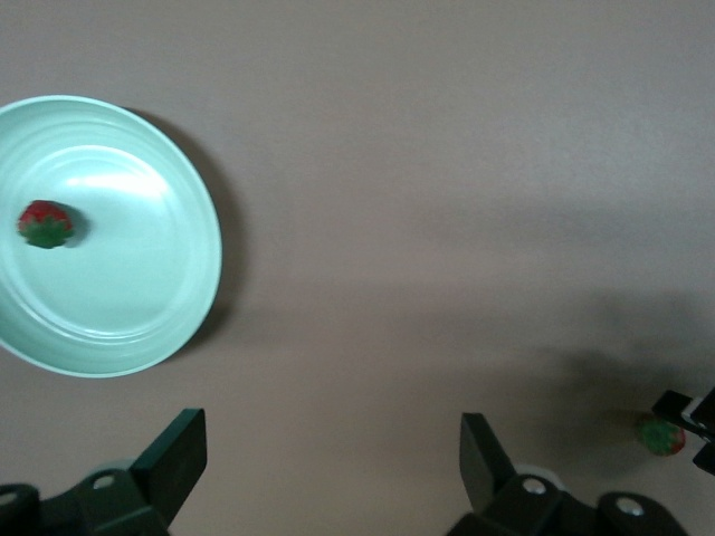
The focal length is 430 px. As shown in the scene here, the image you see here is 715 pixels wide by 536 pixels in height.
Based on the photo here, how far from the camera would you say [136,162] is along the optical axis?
30.8cm

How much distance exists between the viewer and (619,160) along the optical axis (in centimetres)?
31.3

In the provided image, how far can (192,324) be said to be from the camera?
0.314m

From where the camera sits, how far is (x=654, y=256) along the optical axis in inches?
12.93

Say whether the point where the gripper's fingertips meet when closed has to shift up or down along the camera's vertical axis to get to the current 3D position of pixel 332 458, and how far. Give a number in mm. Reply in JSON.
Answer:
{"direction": "down", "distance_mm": 94}

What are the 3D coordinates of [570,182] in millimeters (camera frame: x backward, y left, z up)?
(-317, -154, 66)

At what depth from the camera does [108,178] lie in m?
0.312

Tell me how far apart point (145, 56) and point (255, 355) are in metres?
0.231

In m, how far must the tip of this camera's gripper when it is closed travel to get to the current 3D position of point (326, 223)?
0.187

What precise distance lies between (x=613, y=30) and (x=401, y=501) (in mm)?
398

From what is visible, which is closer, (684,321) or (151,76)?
(151,76)

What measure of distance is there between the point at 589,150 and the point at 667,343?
0.169m

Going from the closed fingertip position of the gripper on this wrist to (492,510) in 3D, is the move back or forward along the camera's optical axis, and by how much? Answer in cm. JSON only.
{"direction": "back", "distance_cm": 7.1}

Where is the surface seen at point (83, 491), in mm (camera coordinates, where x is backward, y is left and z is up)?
(-101, 65, -52)

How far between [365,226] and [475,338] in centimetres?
12.4

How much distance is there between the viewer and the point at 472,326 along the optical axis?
1.115 ft

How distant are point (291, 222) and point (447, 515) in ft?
0.935

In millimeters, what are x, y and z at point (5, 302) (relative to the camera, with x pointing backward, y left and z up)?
(-323, 268, -22)

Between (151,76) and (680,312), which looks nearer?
(151,76)

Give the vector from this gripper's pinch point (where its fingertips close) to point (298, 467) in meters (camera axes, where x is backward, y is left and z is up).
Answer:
(-0.201, 0.042, -0.103)

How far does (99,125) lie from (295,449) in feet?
0.944

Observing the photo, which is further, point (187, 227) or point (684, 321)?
point (684, 321)

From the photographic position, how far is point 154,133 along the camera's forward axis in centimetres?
28.1

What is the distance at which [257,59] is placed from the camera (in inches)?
11.77

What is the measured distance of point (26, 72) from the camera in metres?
0.301
